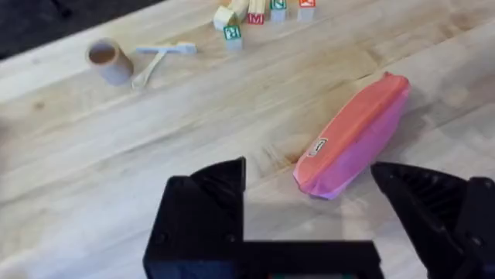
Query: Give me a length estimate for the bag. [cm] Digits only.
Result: 22.4
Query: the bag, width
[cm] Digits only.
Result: 8.1
